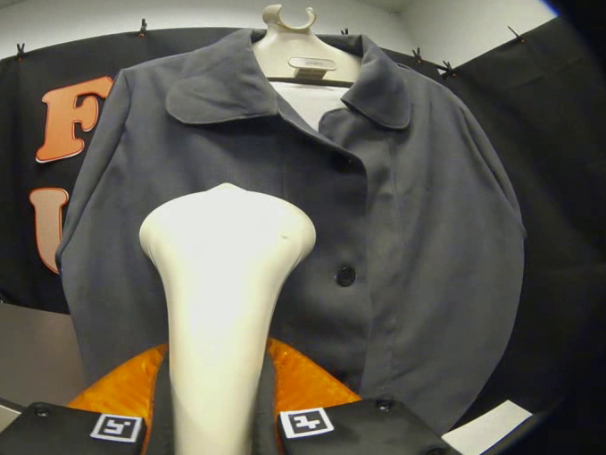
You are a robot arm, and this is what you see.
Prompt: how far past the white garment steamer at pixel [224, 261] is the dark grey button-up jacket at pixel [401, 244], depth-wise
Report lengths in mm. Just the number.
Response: 114

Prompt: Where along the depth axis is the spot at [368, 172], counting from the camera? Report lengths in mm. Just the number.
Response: 234

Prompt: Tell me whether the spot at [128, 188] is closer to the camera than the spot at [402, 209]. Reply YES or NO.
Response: YES

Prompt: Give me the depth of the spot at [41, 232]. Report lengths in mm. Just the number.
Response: 630

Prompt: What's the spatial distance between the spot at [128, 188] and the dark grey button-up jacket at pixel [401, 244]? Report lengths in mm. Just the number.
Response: 223

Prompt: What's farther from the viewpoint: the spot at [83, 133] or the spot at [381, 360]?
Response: spot at [83, 133]

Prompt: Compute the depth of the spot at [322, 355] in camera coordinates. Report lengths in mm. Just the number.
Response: 211

